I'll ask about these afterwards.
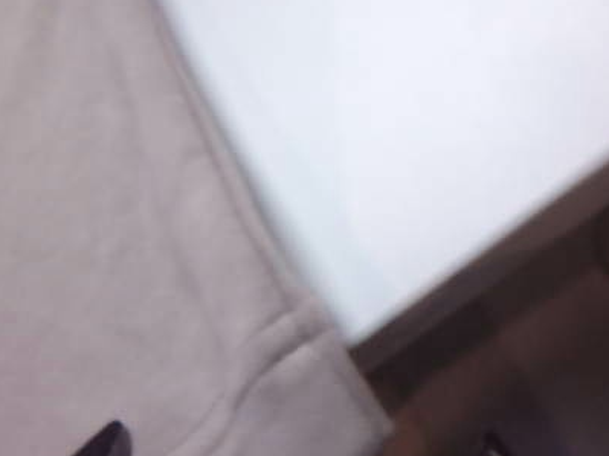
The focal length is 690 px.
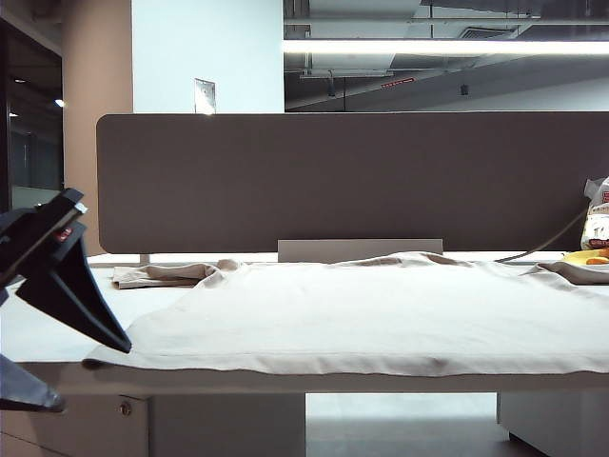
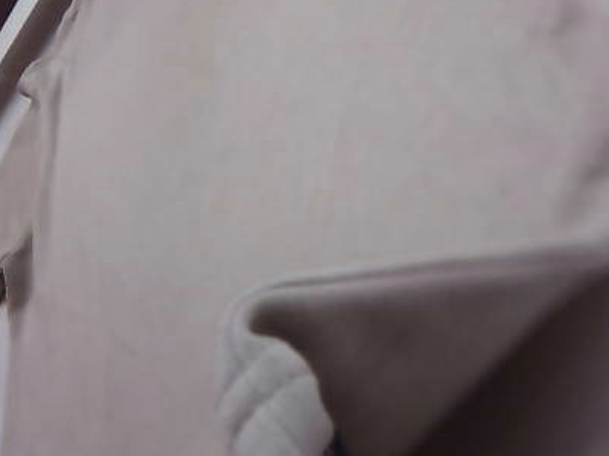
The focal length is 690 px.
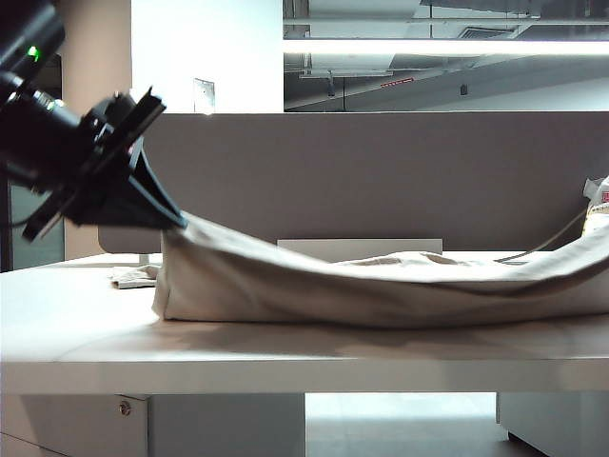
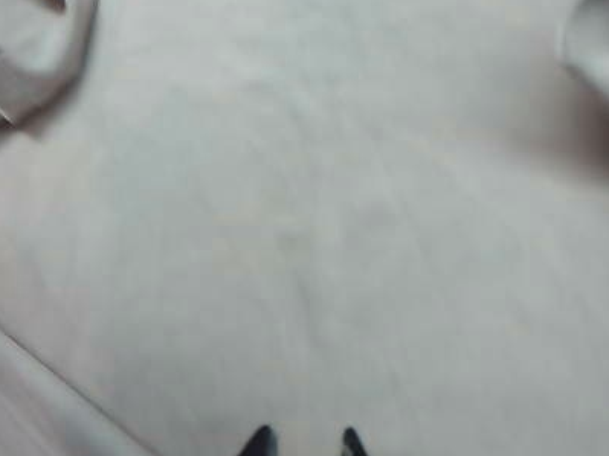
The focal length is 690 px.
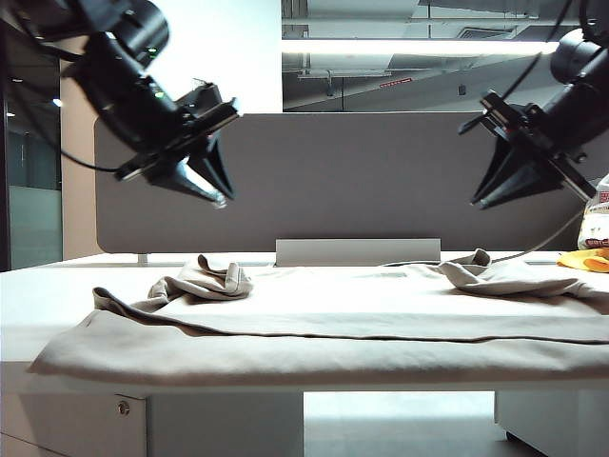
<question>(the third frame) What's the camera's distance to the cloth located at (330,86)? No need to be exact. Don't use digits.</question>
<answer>thirty centimetres</answer>
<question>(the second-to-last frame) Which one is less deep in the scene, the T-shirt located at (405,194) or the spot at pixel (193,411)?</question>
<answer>the T-shirt located at (405,194)</answer>
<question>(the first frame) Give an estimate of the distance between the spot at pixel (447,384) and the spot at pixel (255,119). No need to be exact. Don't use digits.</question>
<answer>ninety centimetres</answer>
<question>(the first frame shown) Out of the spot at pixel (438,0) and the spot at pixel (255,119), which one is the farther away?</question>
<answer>the spot at pixel (255,119)</answer>
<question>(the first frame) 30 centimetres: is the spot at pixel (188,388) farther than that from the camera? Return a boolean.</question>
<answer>false</answer>
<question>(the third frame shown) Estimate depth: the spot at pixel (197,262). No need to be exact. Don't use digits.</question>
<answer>thirty-seven centimetres</answer>
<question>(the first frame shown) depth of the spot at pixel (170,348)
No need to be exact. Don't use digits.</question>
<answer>fourteen centimetres</answer>
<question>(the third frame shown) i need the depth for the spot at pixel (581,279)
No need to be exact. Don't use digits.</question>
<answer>eighteen centimetres</answer>
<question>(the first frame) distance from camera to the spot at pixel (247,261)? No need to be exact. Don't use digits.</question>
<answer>twelve centimetres</answer>
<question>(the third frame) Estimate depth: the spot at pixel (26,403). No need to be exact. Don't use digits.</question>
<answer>fifty-three centimetres</answer>
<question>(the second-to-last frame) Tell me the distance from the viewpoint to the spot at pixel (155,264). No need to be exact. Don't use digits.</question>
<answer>thirty-one centimetres</answer>
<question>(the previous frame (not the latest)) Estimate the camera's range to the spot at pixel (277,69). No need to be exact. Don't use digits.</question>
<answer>twenty-seven centimetres</answer>
